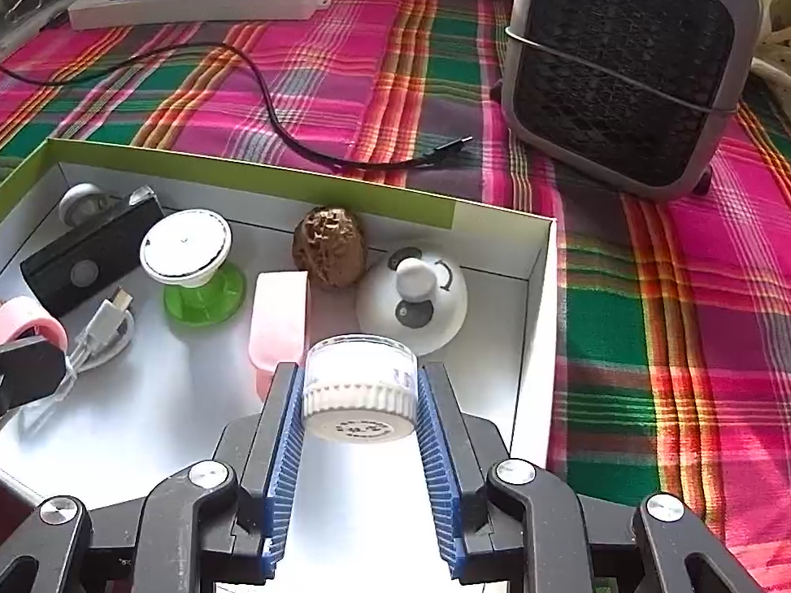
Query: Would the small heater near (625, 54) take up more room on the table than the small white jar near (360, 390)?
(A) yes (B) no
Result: (A) yes
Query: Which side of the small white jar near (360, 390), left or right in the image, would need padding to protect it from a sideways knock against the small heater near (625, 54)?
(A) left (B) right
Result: (B) right
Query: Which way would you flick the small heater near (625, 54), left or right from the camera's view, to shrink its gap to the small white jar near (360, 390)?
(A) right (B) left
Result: (B) left
